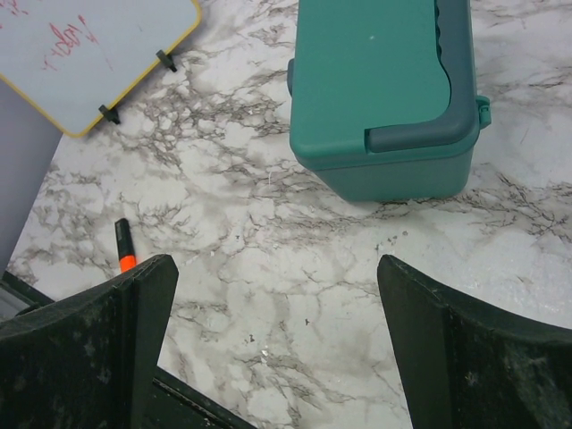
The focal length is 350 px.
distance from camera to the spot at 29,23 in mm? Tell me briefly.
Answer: Around 580 millimetres.
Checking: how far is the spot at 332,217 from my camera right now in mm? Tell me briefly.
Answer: It's roughly 443 millimetres from the lens.
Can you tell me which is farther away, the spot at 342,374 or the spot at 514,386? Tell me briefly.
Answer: I'd go with the spot at 342,374.
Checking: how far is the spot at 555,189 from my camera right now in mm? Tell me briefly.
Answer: Its depth is about 352 millimetres.
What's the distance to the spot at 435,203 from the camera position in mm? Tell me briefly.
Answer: Its depth is about 396 millimetres.
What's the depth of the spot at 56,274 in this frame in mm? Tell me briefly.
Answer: Estimated at 640 millimetres.
